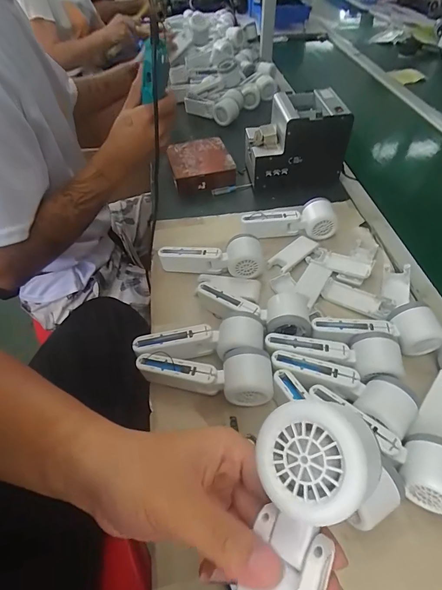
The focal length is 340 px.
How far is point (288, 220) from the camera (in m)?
0.58
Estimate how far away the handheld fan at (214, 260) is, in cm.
55.1
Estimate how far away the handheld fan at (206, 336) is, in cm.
44.5
